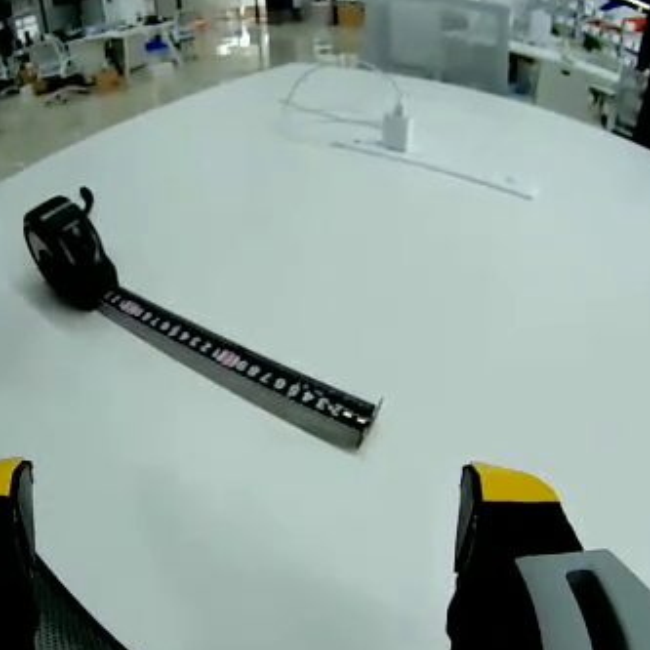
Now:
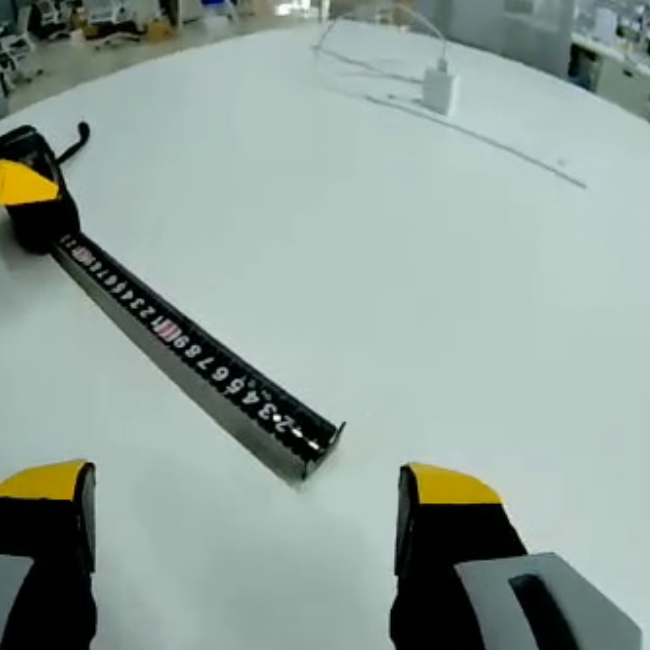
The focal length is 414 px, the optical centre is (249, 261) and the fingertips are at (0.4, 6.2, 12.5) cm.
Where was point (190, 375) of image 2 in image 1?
[255, 389]
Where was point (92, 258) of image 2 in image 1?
[141, 309]
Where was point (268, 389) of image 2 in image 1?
[319, 388]
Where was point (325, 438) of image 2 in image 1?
[368, 413]
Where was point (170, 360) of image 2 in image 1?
[237, 381]
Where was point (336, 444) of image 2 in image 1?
[374, 419]
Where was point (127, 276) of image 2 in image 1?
[179, 320]
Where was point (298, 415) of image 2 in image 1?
[346, 402]
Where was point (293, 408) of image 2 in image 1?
[341, 398]
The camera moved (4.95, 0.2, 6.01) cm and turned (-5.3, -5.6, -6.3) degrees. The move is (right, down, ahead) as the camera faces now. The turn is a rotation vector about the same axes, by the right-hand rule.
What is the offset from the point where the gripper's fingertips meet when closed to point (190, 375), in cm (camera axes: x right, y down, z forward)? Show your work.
Match in image 1: (255, 389)
Lens distortion: small
With the camera's turn undone = (255, 389) rotated by (5.3, 5.6, 6.3) degrees = (283, 351)
Disparity in x = 283 − 190 = 93 px
Pixels from centre = 283 − 249 = 34 px
Depth = (focal length × move right − pixels from centre × move ahead) / disparity = (414 × 4.95 − 34 × 6.01) / 93 = (2049.3 − 204.34) / 93 = 1844.96 / 93 = 19.8 cm
Right of the camera ≈ -2.9 cm
Down from the camera ≈ 5.7 cm
From the fingertips = (right, down, depth) − fingertips = (-2.9, 5.7, 19.8) − (0.4, 6.2, 12.5) = (-3.3, -0.5, 7.3) cm
Between the fingers? no
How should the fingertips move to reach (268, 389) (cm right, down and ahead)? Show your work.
Match in image 1: (319, 388)
Lens distortion: small
With the camera's turn undone = (319, 388) rotated by (5.3, 5.6, 6.3) degrees = (347, 358)
Disparity in x = 347 − 268 = 79 px
Pixels from centre = 347 − 249 = 98 px
Depth = (focal length × move right − pixels from centre × move ahead) / disparity = (414 × 4.95 − 98 × 6.01) / 79 = (2049.3 − 588.98) / 79 = 1460.32 / 79 = 18.5 cm
Right of the camera ≈ 0.9 cm
Down from the camera ≈ 5.9 cm
From the fingertips = (right, down, depth) − fingertips = (0.9, 5.9, 18.5) − (0.4, 6.2, 12.5) = (0.5, -0.3, 6.0) cm
Between the fingers? no
